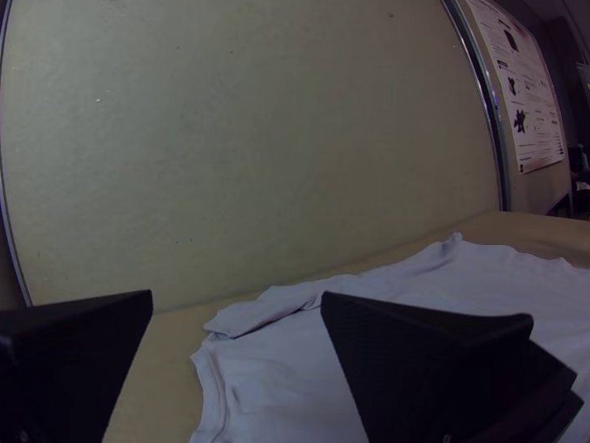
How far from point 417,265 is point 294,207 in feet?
0.923

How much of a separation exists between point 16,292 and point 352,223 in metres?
0.788

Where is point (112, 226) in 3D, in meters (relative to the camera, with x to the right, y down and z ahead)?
(-0.349, 0.009, 0.474)

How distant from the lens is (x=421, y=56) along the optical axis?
28.00 inches

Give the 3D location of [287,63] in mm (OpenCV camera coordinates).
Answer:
(-2, -350, 567)

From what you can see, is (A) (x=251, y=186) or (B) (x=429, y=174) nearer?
(A) (x=251, y=186)

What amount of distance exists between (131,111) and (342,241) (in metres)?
0.532

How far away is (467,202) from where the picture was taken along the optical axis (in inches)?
32.42

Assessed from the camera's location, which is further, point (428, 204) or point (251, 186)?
point (428, 204)

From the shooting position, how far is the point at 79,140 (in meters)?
0.428

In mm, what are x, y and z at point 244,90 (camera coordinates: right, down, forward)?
(-94, -271, 541)

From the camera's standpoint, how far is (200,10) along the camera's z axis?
0.483m

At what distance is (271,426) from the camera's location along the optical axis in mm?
207

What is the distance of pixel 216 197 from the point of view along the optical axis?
1.788 feet

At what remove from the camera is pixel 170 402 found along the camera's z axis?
0.760ft

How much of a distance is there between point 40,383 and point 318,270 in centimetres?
62.4

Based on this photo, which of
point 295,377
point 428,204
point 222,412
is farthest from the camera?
point 428,204

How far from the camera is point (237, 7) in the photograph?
512mm

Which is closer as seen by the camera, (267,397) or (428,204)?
(267,397)

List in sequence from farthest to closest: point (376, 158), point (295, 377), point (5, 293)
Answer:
1. point (376, 158)
2. point (5, 293)
3. point (295, 377)

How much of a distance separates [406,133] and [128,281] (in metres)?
0.756

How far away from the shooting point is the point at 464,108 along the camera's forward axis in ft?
2.610

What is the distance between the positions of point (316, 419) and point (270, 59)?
2.077ft
